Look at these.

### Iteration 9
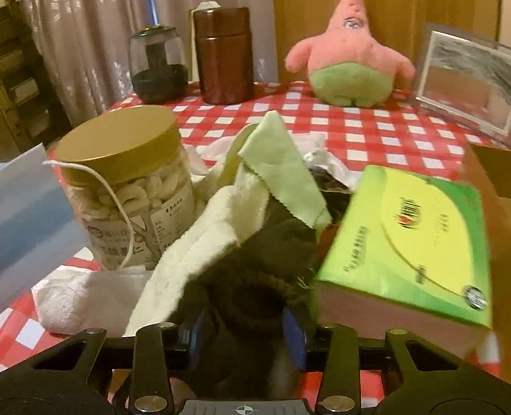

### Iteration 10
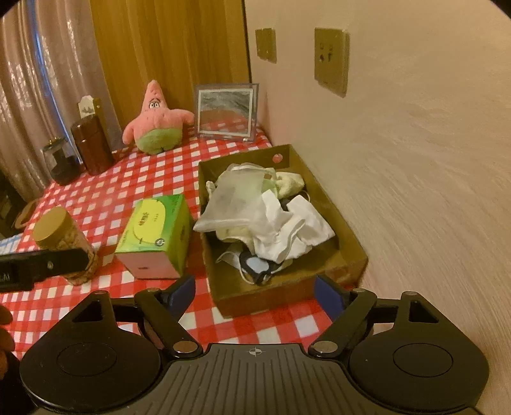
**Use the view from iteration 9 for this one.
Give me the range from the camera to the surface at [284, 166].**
The surface at [284, 166] appears at a camera distance of 23.6 centimeters.

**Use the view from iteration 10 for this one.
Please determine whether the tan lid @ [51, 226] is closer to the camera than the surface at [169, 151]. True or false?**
True

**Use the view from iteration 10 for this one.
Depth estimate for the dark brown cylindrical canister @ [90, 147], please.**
From the lens, the dark brown cylindrical canister @ [90, 147] is about 61.2 centimeters away.

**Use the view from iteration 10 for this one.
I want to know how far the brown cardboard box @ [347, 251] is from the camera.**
The brown cardboard box @ [347, 251] is at a depth of 34.6 centimeters.

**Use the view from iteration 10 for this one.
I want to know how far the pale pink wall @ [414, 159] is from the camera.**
The pale pink wall @ [414, 159] has a depth from the camera of 17.3 centimeters.

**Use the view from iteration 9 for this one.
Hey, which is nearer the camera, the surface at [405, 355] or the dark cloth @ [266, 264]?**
Between the dark cloth @ [266, 264] and the surface at [405, 355], the nearer to the camera turns out to be the surface at [405, 355].

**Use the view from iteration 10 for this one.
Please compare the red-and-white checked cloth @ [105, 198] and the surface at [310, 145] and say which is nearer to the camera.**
Between the red-and-white checked cloth @ [105, 198] and the surface at [310, 145], the one more in the foreground is the surface at [310, 145].

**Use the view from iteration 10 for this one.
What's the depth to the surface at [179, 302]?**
The distance between the camera and the surface at [179, 302] comes out to 10.4 centimeters.

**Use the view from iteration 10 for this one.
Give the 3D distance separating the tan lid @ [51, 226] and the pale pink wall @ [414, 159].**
The vector from the tan lid @ [51, 226] to the pale pink wall @ [414, 159] has a length of 52.8 centimeters.

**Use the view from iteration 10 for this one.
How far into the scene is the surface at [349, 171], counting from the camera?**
From where the picture was taken, the surface at [349, 171] is about 30.2 centimeters away.

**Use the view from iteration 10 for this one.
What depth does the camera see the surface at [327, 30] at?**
The surface at [327, 30] has a depth from the camera of 22.1 centimeters.

